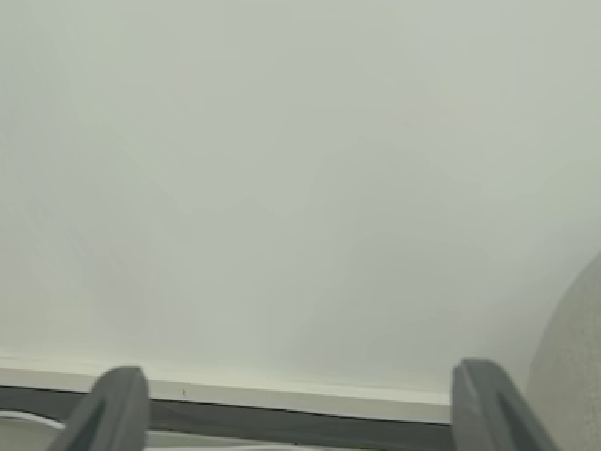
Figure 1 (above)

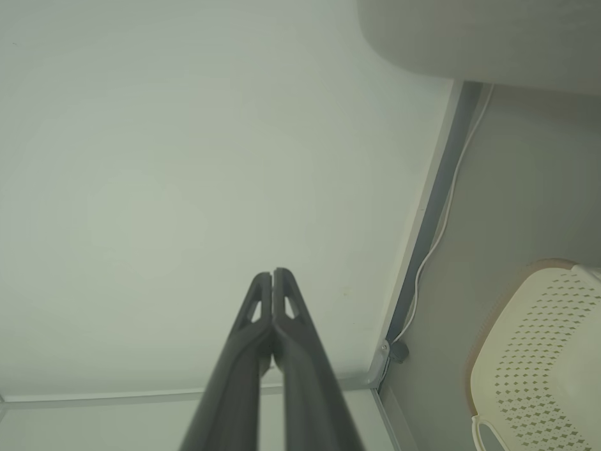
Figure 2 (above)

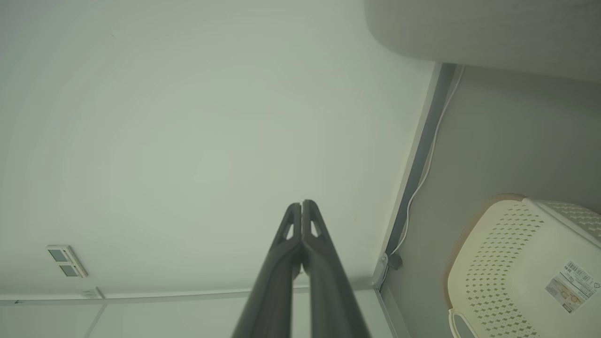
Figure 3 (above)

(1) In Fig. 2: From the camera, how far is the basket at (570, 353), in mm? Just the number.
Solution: 485
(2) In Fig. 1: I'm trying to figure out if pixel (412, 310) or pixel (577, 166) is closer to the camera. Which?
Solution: pixel (577, 166)
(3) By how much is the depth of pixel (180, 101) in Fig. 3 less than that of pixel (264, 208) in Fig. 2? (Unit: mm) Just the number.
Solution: 120
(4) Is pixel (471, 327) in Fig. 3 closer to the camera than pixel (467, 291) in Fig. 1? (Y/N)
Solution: Y
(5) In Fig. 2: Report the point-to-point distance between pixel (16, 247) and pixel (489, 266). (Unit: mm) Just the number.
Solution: 1055
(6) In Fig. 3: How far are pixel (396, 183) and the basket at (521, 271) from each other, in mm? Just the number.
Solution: 448
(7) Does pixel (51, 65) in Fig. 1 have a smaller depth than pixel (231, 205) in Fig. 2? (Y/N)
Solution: Y
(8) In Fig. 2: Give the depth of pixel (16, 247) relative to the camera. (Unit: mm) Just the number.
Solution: 659
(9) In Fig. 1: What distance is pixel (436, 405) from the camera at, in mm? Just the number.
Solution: 676
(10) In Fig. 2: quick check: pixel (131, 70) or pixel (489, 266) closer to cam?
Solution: pixel (131, 70)
